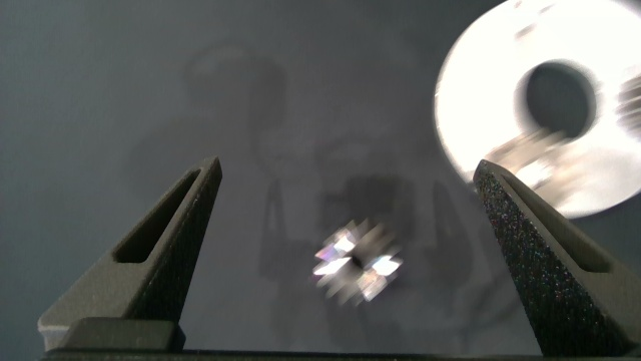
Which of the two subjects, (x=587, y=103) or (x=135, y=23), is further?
(x=135, y=23)

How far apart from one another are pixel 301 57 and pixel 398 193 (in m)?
0.11

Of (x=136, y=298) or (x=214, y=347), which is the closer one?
(x=136, y=298)

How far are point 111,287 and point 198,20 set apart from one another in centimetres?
20.3

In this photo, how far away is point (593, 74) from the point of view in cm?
19.4

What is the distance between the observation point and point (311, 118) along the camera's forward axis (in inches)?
8.31

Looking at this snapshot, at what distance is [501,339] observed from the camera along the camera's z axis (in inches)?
7.84

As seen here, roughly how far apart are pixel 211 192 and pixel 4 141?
0.22 m

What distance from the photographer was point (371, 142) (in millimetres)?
208

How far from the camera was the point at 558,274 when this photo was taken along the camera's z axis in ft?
0.26

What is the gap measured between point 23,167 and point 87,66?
8.4 centimetres

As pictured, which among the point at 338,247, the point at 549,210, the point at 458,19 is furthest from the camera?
the point at 458,19

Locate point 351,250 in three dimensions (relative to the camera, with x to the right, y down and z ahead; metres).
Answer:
(0.017, 0.039, 0.183)

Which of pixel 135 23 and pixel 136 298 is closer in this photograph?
pixel 136 298

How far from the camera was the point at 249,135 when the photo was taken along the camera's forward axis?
8.42 inches

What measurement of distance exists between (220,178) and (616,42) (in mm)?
239

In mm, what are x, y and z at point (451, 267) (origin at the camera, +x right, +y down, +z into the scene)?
(82, 54, 202)

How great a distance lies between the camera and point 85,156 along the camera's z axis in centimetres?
22.2

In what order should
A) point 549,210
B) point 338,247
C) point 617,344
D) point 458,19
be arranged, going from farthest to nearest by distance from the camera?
point 458,19, point 338,247, point 549,210, point 617,344

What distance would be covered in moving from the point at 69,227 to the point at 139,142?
7.6 cm

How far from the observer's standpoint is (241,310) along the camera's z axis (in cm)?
21.1

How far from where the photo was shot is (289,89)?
0.21 m

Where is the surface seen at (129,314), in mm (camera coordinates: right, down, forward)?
(-38, 27, 64)
